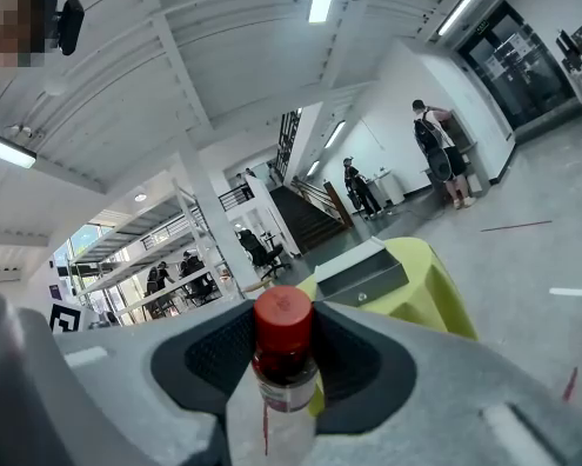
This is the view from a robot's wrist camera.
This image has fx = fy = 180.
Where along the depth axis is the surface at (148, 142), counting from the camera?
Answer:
1.83 meters
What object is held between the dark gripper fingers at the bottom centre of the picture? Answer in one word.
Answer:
Bottle
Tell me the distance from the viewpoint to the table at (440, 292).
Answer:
0.39 meters
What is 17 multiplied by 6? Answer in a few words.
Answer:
102
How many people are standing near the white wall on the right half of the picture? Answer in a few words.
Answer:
Two people
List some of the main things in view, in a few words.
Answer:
Bottle, gripper, grey box, yellow-green cover, stairs, people, ceiling lights
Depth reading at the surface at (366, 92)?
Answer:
2.92 meters
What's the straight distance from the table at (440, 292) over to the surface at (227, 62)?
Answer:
2.51 meters
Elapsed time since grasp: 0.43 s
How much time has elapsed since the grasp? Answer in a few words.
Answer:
0.43 s
